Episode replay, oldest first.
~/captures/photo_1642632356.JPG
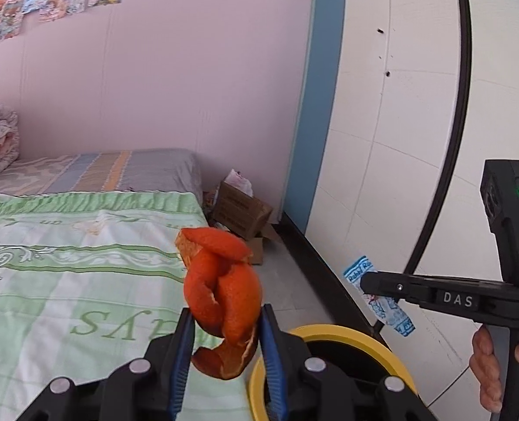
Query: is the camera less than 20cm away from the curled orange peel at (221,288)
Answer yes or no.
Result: yes
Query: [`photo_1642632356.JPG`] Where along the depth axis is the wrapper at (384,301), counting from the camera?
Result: I'd say 19.4cm.
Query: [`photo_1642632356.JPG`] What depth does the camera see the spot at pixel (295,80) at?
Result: Estimated at 156.6cm.
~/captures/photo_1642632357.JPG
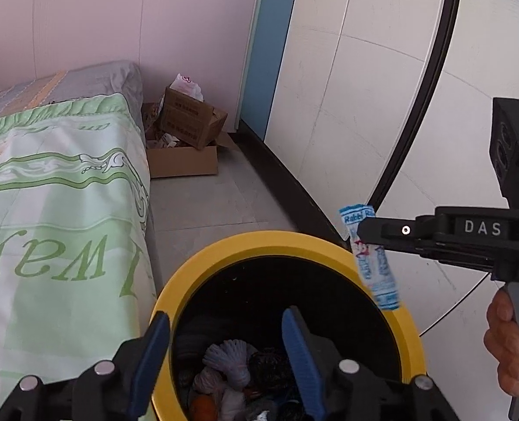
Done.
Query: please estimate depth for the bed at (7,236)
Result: Roughly 19.4cm from the viewpoint.
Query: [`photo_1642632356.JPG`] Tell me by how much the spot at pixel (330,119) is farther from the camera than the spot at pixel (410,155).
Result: Just about 49.9cm.
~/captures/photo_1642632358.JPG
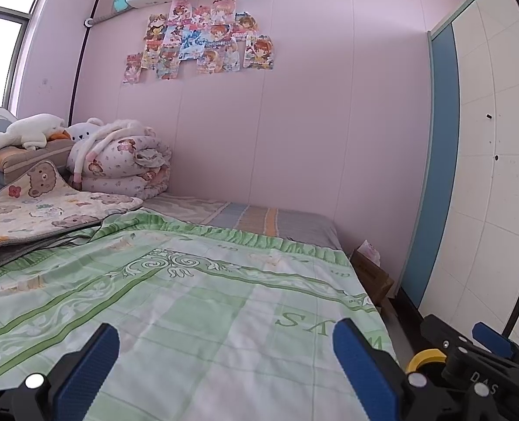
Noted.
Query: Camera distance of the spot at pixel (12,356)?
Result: Its depth is about 19.9cm.
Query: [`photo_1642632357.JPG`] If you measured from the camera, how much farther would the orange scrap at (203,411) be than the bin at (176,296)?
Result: About 10.1cm.
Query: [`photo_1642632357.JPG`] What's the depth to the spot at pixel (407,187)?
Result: Roughly 64.9cm from the viewpoint.
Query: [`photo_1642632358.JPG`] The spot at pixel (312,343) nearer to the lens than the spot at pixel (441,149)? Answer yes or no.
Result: yes
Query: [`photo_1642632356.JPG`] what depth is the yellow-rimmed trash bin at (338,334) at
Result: Around 40.7cm.
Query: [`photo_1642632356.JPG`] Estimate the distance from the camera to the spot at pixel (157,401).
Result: 5.4cm from the camera.
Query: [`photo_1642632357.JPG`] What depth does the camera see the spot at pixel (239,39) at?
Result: Its depth is about 132.2cm.
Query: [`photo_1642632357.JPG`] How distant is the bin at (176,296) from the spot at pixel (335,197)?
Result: 80.2cm
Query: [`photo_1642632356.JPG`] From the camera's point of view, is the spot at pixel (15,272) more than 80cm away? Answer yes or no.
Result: no
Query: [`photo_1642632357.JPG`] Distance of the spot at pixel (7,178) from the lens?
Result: 26.4cm or so.
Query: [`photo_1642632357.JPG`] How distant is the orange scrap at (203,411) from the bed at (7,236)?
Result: About 36.0cm apart.
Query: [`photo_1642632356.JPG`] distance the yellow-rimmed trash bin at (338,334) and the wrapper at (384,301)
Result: About 25.5cm.
